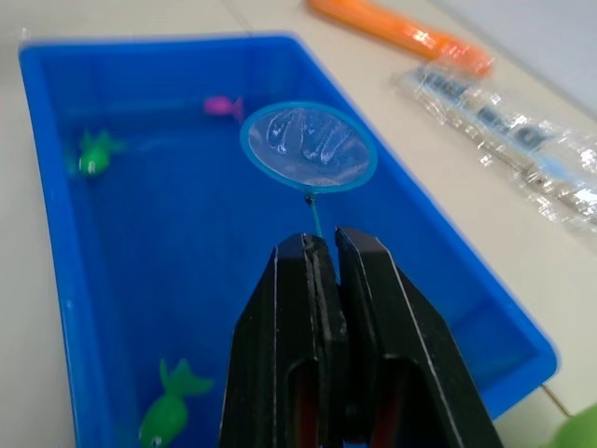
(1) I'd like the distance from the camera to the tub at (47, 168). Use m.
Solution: 0.187m
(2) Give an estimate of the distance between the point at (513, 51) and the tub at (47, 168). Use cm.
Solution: 62.8cm
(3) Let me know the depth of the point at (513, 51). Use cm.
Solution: 55.0cm
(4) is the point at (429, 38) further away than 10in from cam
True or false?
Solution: True
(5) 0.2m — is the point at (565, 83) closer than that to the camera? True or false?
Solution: False
